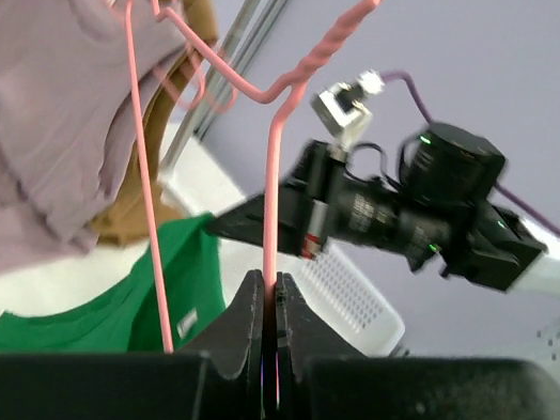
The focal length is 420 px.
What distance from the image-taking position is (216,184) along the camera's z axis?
3.044 feet

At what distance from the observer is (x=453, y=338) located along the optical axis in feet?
2.75

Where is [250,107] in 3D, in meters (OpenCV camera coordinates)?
(-0.072, -0.251, 1.036)

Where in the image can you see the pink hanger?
(269, 196)

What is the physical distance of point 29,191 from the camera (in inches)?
20.43

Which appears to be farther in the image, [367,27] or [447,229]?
[367,27]

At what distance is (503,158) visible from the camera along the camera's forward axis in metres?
0.33

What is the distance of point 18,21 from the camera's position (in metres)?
0.52

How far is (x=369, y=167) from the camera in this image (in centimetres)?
89.5

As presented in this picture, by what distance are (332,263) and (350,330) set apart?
0.13 metres

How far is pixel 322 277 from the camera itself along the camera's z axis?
0.80 m

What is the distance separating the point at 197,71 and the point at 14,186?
1.002 ft

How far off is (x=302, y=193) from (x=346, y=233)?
51 mm

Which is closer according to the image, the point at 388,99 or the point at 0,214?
the point at 0,214

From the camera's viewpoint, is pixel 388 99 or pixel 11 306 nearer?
pixel 11 306

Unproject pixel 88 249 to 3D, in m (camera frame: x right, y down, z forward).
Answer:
(-0.262, 0.054, 0.563)

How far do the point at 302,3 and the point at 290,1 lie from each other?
0.04 m

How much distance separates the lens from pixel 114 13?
17.80 inches
